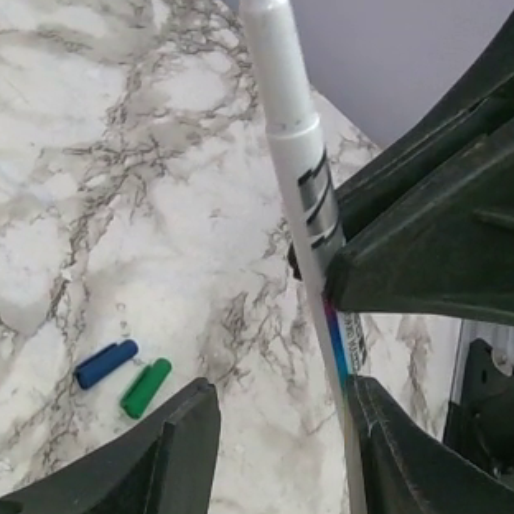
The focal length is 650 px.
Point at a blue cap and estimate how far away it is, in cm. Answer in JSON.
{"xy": [116, 355], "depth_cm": 36.8}
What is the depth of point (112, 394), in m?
0.367
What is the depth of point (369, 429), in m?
0.108
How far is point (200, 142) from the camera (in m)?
0.514
